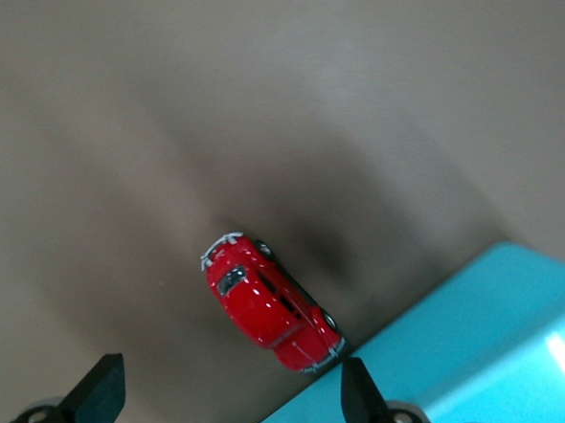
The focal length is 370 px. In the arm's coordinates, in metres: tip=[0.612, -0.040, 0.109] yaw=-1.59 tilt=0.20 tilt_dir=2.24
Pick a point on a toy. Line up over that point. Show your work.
Toy: at (259, 296)
Where the gripper would land: (258, 304)
Offset right in the picture ≈ 0.001 m
Offset up in the picture ≈ 0.005 m
Picture right, in the arm's axes = (cos(yaw), sin(yaw)) = (cos(-1.59), sin(-1.59)) = (-0.019, -1.000)
Picture up, in the arm's axes = (-sin(yaw), cos(yaw)) = (1.000, -0.019)
Move = offset right · picture right + offset up · picture up = 0.001 · (-0.019, -1.000) + 0.005 · (1.000, -0.019) = (0.005, -0.001) m
New position = tip + move = (0.612, -0.040) + (0.005, -0.001) = (0.617, -0.041) m
Length of the move = √(0.005² + (-0.001)²) = 0.005 m
Lined up to begin with (within 0.02 m)? 0.005 < 0.02, so yes
